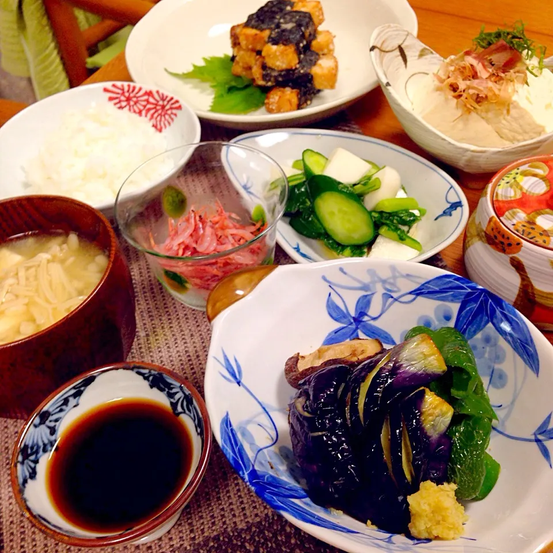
(1) Could you tell me whether the sliced cucumber pickle at pixel (340, 211) would fit into a gap 10mm wide? Answer yes or no.
Solution: No.
(2) Could you tell me whether the glass cup at pixel (203, 214) would fit into a gap 100mm wide? Answer yes or no.
Solution: Yes.
(3) Could you tell me whether the eggplant dish at pixel (394, 430) would fit into a gap 70mm wide? Answer yes or no.
Solution: No.
(4) Could you tell me whether the small blue and white soy sauce dish at pixel (113, 455) would fit into a gap 200mm wide? Answer yes or no.
Solution: Yes.
(5) What length does the sliced cucumber pickle at pixel (340, 211) have?
Solution: 50mm.
(6) If you stretched a string from the white oval plate at pixel (381, 154) straight to the sliced cucumber pickle at pixel (340, 211), how long would it be?
Solution: 67mm.
